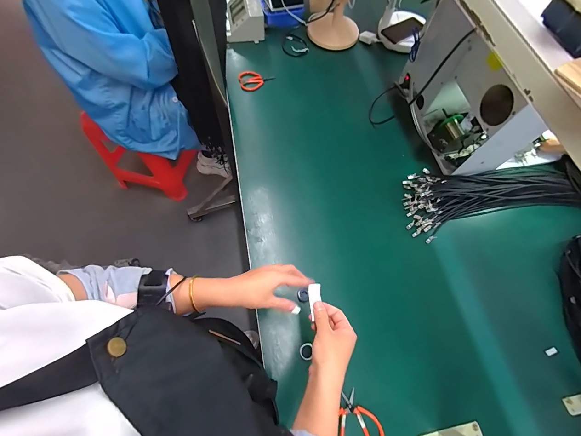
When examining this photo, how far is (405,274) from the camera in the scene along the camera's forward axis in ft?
2.13

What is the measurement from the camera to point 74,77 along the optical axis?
85.5cm

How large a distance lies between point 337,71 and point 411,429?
991 millimetres

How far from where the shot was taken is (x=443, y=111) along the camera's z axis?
79.5 centimetres

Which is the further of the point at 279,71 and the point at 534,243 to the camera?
the point at 279,71

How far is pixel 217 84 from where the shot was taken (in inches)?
29.95

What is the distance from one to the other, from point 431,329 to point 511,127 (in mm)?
469

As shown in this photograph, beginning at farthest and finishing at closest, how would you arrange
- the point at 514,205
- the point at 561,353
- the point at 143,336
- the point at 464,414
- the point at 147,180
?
1. the point at 147,180
2. the point at 514,205
3. the point at 561,353
4. the point at 464,414
5. the point at 143,336

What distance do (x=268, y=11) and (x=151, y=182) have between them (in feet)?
3.15

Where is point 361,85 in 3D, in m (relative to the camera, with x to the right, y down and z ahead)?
(0.237, -0.443, 0.892)

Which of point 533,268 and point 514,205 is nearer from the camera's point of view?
point 533,268

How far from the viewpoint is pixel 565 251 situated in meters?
0.68

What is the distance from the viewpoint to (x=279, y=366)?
559 mm

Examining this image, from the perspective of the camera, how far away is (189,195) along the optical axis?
1.51m

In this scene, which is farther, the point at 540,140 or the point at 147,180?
the point at 147,180

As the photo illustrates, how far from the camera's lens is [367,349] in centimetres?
60.8

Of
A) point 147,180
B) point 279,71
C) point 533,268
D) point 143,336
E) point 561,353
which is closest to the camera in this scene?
point 143,336

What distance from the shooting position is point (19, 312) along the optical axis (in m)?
0.20

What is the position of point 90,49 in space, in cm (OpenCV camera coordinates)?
(-58.5, -49.1, 78.0)

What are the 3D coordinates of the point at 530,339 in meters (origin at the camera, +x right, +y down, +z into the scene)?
(0.532, 0.269, 0.591)

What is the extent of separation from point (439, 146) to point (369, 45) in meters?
0.47

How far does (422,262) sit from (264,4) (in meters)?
1.02
